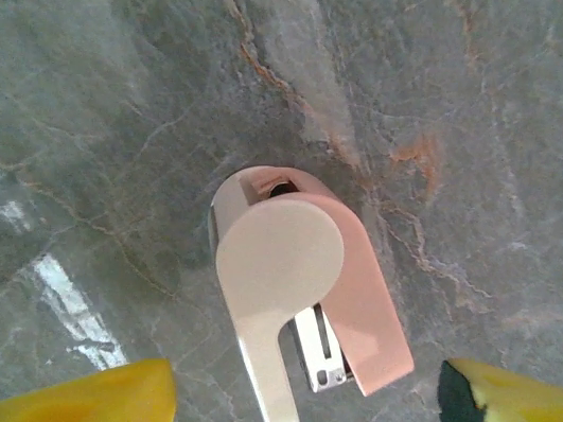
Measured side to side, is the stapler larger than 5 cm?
no

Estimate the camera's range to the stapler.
8.4 cm

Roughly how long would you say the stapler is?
5.9 cm

